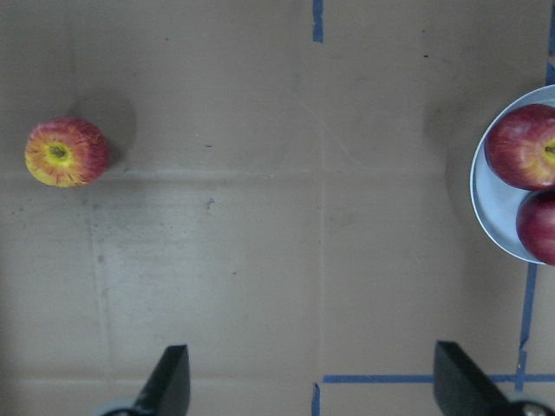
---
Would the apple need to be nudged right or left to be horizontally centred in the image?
Right
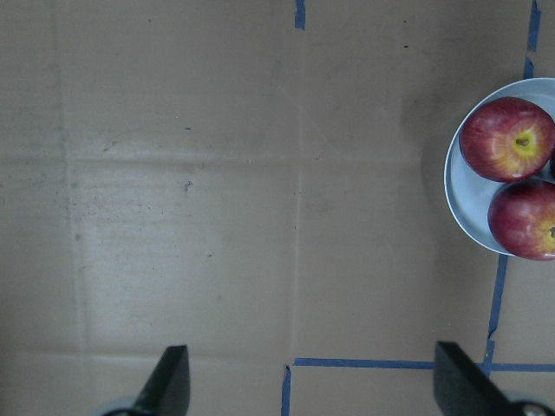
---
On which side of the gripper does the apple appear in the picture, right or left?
Right
